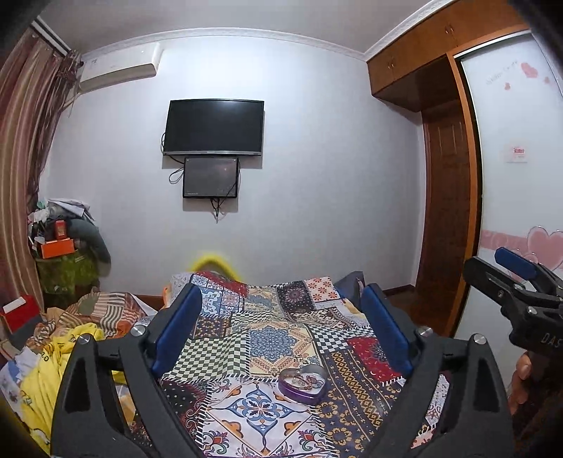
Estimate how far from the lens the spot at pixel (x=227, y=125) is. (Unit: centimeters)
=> About 138.1 centimeters.
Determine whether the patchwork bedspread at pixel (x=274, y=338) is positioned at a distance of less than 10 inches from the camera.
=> nope
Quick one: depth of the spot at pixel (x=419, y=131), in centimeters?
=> The spot at pixel (x=419, y=131) sits about 185.6 centimeters away.
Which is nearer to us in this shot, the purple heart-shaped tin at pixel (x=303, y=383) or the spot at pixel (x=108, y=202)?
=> The nearer one is the purple heart-shaped tin at pixel (x=303, y=383).
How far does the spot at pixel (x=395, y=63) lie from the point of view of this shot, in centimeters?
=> Roughly 125.5 centimeters from the viewpoint.
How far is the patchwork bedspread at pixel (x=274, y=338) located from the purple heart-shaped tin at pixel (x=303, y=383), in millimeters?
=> About 182 millimeters, straight-line.
